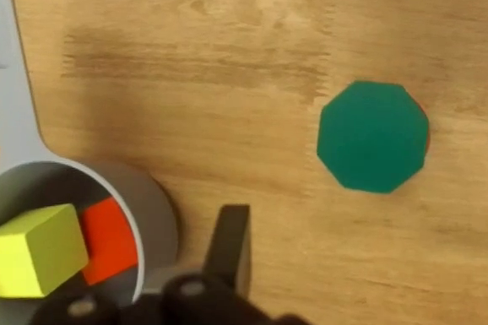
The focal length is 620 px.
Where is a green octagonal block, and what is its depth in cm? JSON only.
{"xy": [372, 138], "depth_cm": 20.8}
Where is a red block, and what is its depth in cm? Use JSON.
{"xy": [111, 241], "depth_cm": 28.2}
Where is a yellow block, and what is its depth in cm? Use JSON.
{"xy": [35, 254], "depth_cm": 25.9}
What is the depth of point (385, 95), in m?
0.207
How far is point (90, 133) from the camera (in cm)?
31.6
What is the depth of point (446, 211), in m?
0.286
